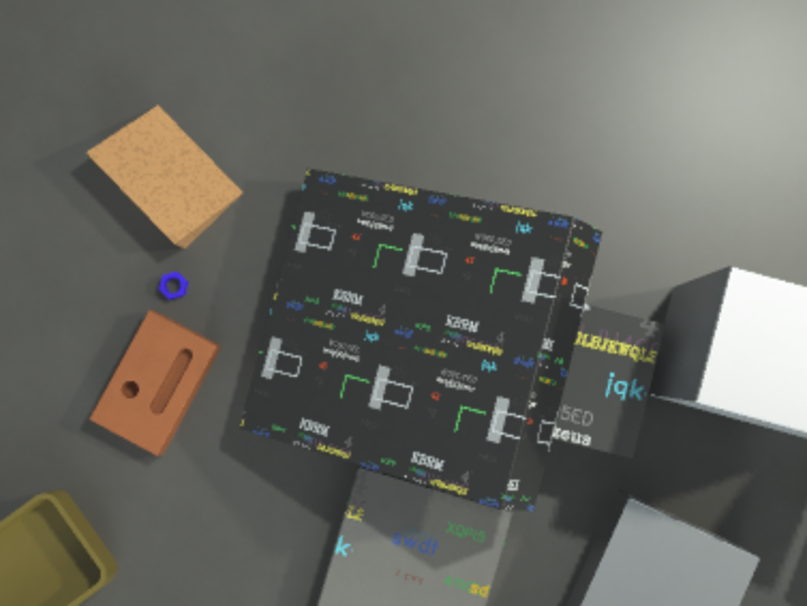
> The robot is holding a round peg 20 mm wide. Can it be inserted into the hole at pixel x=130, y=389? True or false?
false
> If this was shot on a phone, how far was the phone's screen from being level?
about 4°
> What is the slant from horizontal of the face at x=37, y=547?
about 0°
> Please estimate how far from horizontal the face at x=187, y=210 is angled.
about 32°
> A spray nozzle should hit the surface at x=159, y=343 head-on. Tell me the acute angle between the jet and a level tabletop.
about 90°
